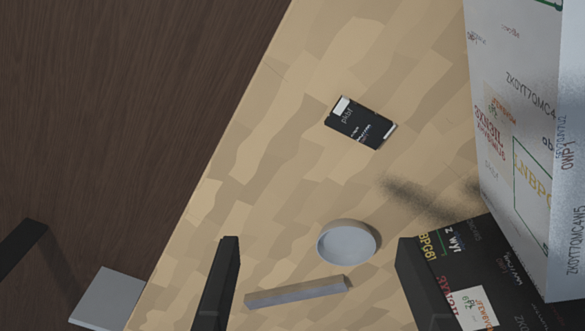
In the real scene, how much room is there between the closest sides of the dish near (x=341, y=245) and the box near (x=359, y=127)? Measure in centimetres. 9.2
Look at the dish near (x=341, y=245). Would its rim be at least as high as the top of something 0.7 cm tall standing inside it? Yes.
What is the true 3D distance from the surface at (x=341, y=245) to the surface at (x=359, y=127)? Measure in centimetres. 15.9
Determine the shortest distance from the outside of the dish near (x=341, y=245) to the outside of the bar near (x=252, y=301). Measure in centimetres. 3.6
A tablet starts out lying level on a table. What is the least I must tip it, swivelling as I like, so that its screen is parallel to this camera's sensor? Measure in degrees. 36
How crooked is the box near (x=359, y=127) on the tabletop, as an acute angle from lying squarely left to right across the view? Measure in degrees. 27
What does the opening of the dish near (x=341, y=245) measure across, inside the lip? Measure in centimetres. 6.3
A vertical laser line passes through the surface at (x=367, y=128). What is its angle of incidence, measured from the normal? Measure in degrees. 0
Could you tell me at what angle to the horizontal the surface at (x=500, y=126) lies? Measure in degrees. 90
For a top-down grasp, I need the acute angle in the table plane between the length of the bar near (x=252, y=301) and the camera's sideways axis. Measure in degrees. 23
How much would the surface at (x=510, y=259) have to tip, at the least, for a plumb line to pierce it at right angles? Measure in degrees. 90
